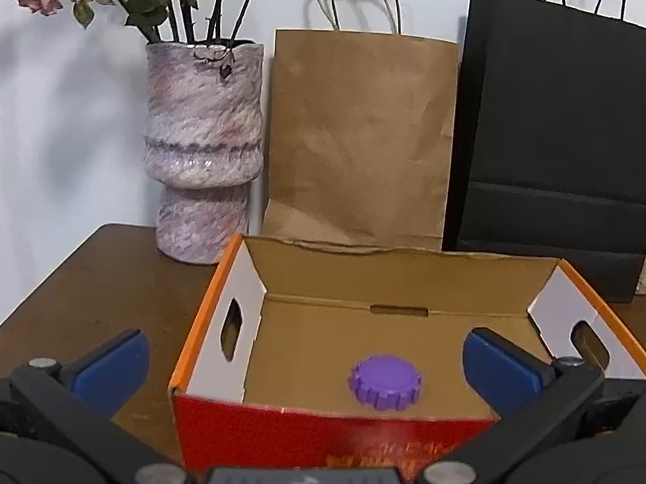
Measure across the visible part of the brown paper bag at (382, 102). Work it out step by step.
Real span ≈ 20.2 cm
Opposite edges: (272, 93), (453, 108)
Span in the image = sqrt((453 - 272)^2 + (108 - 93)^2) = 182 px
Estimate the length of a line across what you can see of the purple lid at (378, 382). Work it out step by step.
Real span ≈ 5.6 cm
Opposite edges: (348, 382), (422, 382)
Span in the image = 422 - 348 = 74 px
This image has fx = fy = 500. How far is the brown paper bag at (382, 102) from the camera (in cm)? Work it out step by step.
Distance from the camera = focal length * real span / span in the image = 500 * 20.2 / 182 = 55.5 cm
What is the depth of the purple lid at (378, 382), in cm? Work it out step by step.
Distance from the camera = focal length * real span / span in the image = 500 * 5.6 / 74 = 37.8 cm
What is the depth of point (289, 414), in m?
0.245
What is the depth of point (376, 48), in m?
0.503
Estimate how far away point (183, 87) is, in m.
0.457
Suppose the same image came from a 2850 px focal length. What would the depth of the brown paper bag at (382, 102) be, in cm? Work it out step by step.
Distance from the camera = focal length * real span / span in the image = 2850 * 20.2 / 182 = 316.3 cm
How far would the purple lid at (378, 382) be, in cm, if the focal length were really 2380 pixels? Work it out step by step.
Distance from the camera = focal length * real span / span in the image = 2380 * 5.6 / 74 = 180.1 cm
